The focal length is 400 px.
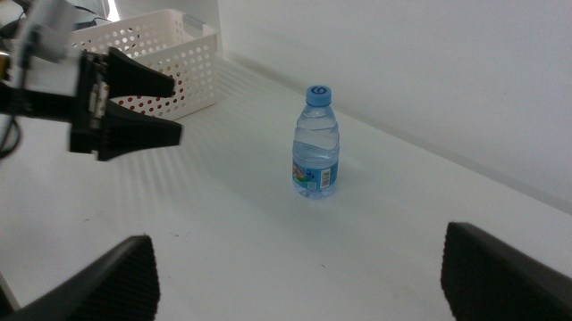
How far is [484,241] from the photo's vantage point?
10.0cm

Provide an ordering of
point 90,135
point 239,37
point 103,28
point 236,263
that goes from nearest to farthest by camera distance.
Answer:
point 90,135
point 236,263
point 103,28
point 239,37

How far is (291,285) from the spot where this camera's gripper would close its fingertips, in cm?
38.5

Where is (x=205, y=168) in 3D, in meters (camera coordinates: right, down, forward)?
(-0.129, 0.015, 0.651)

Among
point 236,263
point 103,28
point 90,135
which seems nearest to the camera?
point 90,135

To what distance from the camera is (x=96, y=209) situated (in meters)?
0.58

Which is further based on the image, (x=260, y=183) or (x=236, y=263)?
(x=260, y=183)

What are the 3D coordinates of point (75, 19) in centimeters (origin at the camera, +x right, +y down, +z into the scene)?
(-17.2, -11.6, 33.3)

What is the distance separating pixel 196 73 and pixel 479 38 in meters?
0.48

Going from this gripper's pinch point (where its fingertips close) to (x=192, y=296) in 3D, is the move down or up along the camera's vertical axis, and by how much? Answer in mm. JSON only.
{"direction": "down", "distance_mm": 128}

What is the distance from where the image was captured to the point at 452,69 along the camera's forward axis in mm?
649

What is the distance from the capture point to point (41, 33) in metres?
0.31

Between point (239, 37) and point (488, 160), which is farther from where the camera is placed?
point (239, 37)

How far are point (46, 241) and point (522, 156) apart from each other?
0.70 meters

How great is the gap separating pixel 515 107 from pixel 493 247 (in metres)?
0.60

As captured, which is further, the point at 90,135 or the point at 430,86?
the point at 430,86

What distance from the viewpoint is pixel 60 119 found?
346mm

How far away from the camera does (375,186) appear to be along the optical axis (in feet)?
2.05

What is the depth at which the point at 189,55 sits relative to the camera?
718 mm

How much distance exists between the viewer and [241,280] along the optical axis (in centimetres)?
49.0

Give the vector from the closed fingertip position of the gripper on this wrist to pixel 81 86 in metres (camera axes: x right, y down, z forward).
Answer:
(-0.175, -0.092, 0.218)

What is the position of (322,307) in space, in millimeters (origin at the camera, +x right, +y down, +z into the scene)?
(42, 169, 464)

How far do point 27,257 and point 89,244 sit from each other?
0.08 metres

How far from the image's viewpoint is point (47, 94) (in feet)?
1.09

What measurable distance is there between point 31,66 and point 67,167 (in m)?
0.37

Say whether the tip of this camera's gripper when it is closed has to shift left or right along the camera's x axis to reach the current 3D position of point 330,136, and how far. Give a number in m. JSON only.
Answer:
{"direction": "right", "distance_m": 0.052}
